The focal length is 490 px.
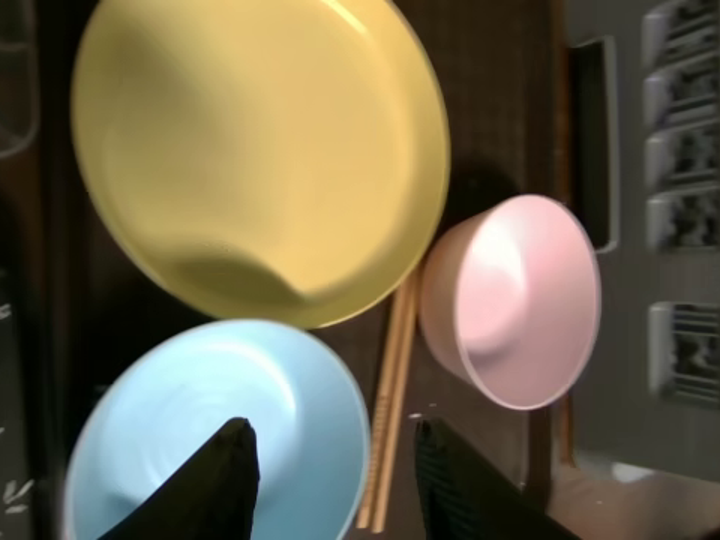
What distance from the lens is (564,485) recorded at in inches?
14.57

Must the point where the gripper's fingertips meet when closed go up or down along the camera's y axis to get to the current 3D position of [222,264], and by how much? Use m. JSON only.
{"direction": "up", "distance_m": 0.036}

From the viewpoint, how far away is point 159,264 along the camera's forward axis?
0.209 m

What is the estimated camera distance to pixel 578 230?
0.975 ft

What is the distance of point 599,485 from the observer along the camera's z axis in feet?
1.288

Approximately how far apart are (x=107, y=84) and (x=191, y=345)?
0.114 m

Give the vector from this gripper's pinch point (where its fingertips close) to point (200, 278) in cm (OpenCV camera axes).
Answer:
(-6.8, -3.0, 12.7)

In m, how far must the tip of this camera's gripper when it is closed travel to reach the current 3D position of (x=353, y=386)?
0.123

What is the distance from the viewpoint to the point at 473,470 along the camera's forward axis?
70mm

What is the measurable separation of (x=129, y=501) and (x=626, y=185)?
0.344m

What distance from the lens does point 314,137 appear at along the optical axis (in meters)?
0.252

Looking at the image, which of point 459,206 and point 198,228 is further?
point 459,206

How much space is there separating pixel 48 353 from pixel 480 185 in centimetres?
25.8

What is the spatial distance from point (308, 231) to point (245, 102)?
0.070 meters

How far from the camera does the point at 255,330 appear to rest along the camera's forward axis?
204 millimetres

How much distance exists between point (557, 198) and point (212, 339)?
268mm

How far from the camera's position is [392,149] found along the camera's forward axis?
27.4cm

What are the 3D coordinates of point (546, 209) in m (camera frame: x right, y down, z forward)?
(0.107, -0.035, 0.287)

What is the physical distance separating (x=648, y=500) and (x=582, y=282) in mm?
254

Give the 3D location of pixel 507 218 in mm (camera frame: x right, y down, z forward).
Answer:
(87, -31, 293)

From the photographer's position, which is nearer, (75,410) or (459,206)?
(75,410)

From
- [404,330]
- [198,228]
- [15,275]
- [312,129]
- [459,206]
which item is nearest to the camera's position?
[15,275]

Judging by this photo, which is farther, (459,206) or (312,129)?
(459,206)

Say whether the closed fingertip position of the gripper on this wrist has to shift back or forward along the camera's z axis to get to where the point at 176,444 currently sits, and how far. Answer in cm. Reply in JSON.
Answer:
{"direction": "forward", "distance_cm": 12.2}

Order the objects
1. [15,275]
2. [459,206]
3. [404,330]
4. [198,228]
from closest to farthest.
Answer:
[15,275]
[198,228]
[404,330]
[459,206]

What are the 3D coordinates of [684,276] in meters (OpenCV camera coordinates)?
(0.199, 0.004, 0.309)

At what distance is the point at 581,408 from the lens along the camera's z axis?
36.3 cm
